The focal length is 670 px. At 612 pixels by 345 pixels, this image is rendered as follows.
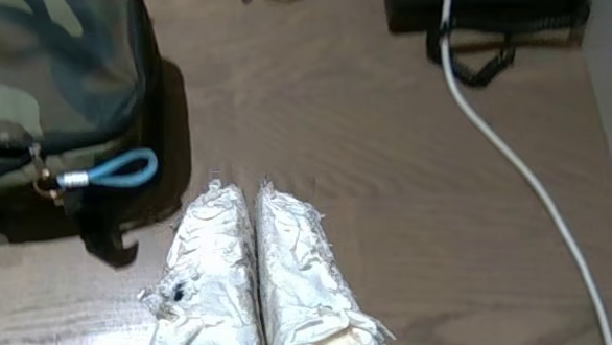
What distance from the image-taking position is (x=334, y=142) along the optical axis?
77.3 cm

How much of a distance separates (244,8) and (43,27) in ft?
0.949

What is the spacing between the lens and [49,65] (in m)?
0.604

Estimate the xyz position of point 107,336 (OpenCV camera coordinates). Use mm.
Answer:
(-203, 167, 657)

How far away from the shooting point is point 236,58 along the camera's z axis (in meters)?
0.816

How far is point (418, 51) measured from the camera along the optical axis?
0.830 metres

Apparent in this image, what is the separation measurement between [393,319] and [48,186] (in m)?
0.362

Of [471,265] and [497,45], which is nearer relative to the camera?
[471,265]

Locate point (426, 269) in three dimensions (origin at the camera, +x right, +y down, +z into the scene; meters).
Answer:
(0.121, 0.101, 0.713)

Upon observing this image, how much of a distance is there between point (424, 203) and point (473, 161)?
7.3cm

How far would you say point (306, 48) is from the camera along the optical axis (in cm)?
82.6

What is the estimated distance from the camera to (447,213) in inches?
29.19

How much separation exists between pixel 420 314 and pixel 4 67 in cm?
46.7

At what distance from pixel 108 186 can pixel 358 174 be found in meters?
0.277

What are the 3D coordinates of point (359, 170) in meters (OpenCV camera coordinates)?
(0.055, 0.000, 0.759)

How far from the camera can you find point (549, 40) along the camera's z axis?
0.838 meters

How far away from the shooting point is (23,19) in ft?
2.034

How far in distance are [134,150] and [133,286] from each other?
6.04 inches

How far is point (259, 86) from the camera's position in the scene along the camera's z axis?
0.801 metres
